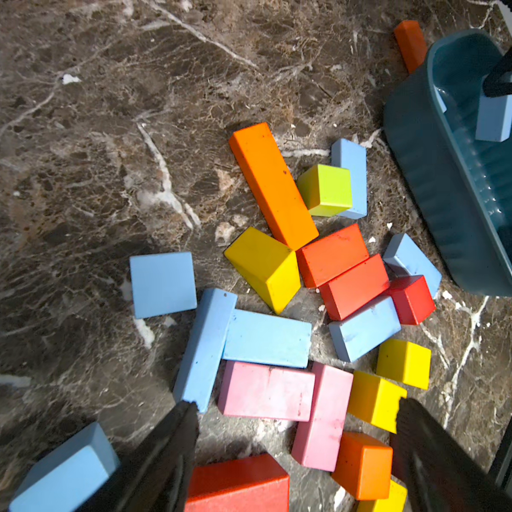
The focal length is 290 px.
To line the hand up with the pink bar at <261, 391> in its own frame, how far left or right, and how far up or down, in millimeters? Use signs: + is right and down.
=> [-19, 66]
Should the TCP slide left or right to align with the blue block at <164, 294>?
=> left
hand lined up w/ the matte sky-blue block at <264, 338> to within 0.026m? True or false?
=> False
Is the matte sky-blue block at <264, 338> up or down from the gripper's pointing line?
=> down
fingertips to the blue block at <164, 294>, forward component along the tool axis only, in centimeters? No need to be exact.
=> 6
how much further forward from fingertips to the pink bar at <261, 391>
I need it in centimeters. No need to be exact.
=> 6
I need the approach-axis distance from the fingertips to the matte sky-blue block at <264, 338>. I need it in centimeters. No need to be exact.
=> 8
